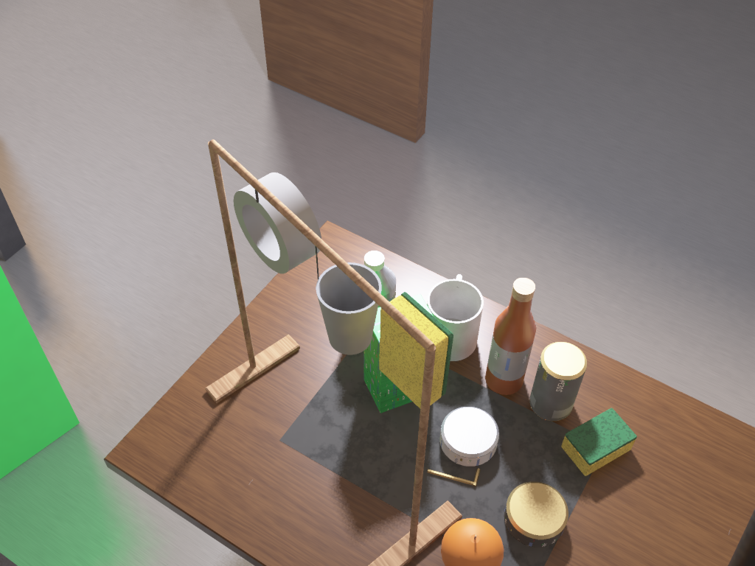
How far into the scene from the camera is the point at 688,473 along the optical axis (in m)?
1.270

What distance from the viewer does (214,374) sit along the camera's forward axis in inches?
54.10

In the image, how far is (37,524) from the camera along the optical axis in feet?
6.832

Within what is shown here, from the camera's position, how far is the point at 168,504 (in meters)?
1.246

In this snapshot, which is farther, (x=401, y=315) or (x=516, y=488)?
(x=516, y=488)

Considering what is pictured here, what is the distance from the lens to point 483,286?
2557mm

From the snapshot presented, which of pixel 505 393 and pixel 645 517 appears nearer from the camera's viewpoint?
pixel 645 517

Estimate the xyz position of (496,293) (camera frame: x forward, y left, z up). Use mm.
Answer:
(2540, -347, -31)

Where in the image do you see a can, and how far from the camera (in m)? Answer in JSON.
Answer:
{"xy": [469, 436], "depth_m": 1.266}

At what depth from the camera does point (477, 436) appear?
1266mm

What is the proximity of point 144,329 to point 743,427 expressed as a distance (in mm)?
1655

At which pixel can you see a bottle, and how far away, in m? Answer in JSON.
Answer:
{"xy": [512, 341], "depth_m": 1.246}

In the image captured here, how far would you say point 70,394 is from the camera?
2312mm

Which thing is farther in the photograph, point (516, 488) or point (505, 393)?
point (505, 393)

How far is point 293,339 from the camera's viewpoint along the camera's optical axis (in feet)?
4.605

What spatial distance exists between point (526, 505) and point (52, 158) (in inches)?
88.19

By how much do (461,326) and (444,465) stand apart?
0.208 meters

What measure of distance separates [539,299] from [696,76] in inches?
49.51

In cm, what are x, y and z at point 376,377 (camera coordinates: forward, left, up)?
(128.1, 0.2, -13.9)
